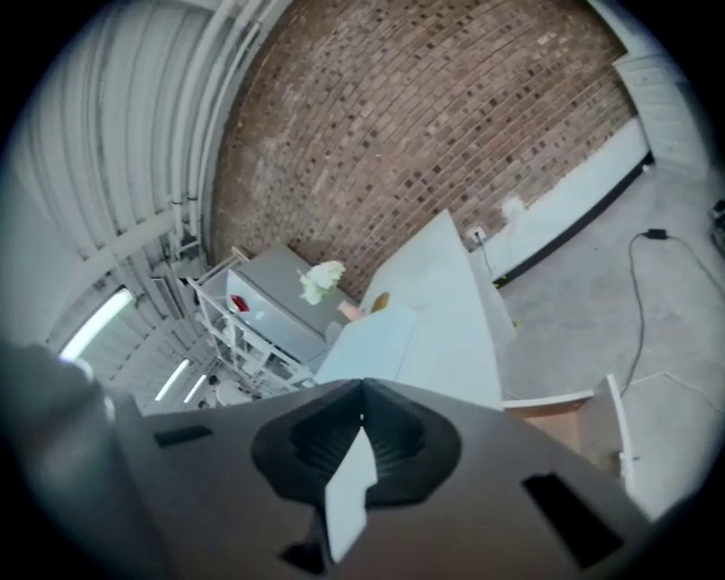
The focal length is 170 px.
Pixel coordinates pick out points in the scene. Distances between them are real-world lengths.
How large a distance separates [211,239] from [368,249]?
6.872 ft

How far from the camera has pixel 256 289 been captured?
1016 millimetres

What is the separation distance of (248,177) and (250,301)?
1.07m

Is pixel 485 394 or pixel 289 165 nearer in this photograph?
pixel 485 394

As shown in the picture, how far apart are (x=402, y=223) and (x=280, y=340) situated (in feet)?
4.28

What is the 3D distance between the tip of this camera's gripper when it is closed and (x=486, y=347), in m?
0.22

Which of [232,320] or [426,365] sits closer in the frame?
[426,365]

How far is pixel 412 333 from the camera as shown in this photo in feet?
1.29

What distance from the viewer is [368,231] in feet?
3.94

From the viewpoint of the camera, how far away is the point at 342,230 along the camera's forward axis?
125.1 cm

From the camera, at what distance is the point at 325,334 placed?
109.5cm

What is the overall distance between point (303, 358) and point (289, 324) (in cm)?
45.1

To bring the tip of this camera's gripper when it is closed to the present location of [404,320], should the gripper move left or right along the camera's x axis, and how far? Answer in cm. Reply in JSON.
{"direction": "right", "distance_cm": 10.2}

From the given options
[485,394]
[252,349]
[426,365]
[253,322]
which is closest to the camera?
[485,394]

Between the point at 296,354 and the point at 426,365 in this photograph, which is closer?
the point at 426,365

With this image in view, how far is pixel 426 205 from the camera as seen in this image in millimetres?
981

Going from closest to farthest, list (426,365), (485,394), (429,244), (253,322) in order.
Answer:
(485,394) < (426,365) < (429,244) < (253,322)

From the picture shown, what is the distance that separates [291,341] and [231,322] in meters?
0.65

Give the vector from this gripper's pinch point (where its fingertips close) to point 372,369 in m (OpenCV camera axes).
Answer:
(0.022, 0.098, 0.211)

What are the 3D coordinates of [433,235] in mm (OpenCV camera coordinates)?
(315, -264, 729)

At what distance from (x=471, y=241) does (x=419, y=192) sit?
47.8 centimetres

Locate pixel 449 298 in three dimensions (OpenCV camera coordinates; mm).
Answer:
(192, 13, 365)

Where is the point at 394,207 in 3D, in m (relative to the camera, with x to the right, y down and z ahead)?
(0.199, -0.559, 1.048)

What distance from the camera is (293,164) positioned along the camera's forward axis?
3.311 ft

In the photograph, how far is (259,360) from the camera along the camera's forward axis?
76.88 inches

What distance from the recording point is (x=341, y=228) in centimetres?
123.9

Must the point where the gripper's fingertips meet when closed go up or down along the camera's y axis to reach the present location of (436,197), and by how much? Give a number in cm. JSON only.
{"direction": "up", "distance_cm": 64.1}
